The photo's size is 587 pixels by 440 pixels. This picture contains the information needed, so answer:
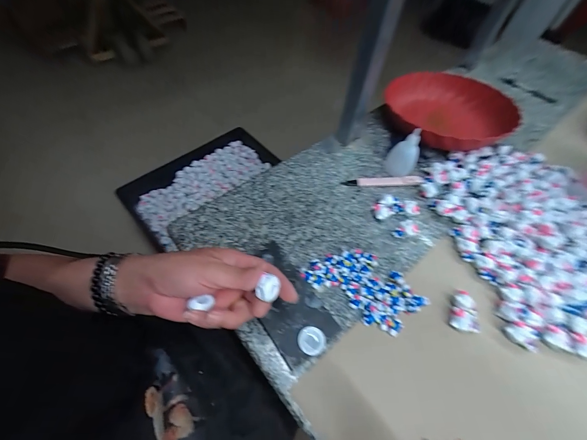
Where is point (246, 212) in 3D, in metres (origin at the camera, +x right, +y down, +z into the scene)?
(-0.075, -0.012, 0.421)

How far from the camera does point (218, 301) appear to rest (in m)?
0.268

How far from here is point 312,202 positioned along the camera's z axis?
0.440 metres

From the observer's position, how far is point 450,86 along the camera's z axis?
23.38 inches

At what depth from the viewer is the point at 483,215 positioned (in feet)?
1.394

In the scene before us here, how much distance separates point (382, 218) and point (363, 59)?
249 millimetres

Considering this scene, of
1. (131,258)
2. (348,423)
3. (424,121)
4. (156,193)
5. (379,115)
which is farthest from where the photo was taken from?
(156,193)

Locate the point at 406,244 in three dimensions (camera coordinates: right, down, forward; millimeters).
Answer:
(173, 38, 407)

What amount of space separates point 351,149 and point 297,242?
8.97 inches

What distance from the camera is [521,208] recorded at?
42.4 cm

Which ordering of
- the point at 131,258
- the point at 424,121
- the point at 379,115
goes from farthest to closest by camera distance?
the point at 424,121 > the point at 379,115 > the point at 131,258

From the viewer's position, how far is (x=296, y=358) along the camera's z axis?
0.981 ft

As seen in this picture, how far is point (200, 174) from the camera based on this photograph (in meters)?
0.849

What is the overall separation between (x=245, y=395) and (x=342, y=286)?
235 millimetres

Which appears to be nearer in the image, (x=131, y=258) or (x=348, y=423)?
(x=131, y=258)

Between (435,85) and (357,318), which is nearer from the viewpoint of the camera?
(357,318)

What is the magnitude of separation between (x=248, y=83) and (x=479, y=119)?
24.87 inches

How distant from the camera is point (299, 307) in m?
0.330

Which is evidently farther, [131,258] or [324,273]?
[324,273]

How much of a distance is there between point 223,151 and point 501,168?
2.462 feet

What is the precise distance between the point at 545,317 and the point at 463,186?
0.220m

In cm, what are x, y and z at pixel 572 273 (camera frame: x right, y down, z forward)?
(39.0, 7.5, 37.1)

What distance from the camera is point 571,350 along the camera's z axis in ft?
1.068
